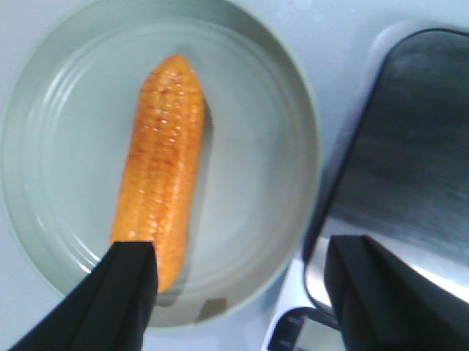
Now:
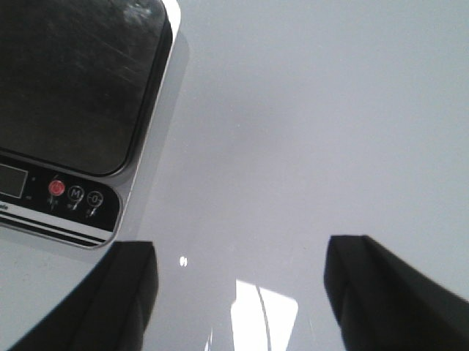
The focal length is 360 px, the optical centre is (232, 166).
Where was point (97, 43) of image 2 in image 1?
out of view
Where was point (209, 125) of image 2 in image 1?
out of view
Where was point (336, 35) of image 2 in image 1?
out of view
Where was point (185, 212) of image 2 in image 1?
out of view
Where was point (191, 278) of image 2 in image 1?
out of view
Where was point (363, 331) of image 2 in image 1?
on the gripper
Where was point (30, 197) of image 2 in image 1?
out of view
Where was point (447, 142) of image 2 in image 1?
out of view
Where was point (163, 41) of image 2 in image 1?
out of view
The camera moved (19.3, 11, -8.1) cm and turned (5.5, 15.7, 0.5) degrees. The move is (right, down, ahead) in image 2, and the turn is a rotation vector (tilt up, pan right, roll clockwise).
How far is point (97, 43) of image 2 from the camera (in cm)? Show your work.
Match in image 1: out of view, so can't triangulate
Depth ≈ 25.8 cm
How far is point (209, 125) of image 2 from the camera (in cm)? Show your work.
Match in image 1: out of view, so can't triangulate
Depth ≈ 29.7 cm
